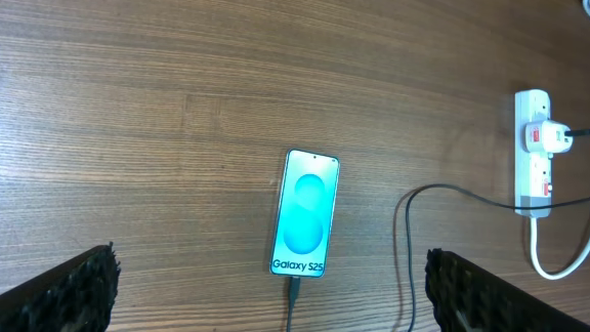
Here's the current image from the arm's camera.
Q1. A vertical line starts at the photo's centre and slides sideways. To reach a side edge without ever crossing the white adaptor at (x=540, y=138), which way should it slide, left or right?
A1. left

Q2. After releasing the white adaptor, which way in the camera image should the wrist move to get to the phone, right or left?
A2. left

Q3. If detections are sorted by top-left-origin y in ascending order, which comes first, the white adaptor or the phone?
A3. the white adaptor

Q4. Which of the white adaptor or the phone would a wiper moving downward from the image's top border reach sooner?
A4. the white adaptor

